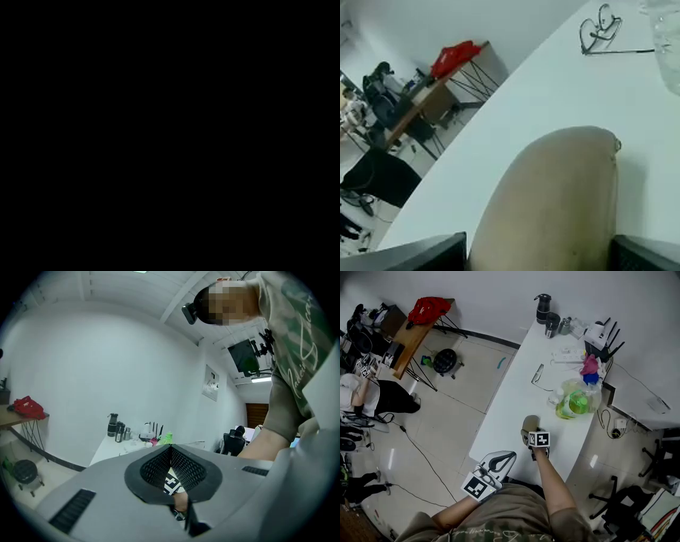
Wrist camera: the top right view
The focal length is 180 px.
* **the surface at (678, 197)/the surface at (452, 59) farther from lens:** the surface at (452, 59)
* **depth of the surface at (450, 107):** 2845 millimetres
* **distance from camera to the surface at (521, 190):** 82 millimetres
* **the surface at (452, 206) depth (from camera):** 206 millimetres
* **the surface at (521, 190) / the surface at (390, 11) distance:** 2637 millimetres
* **distance camera to the surface at (440, 227):** 194 millimetres
* **distance between the surface at (450, 107) and the surface at (678, 197):** 2992 millimetres
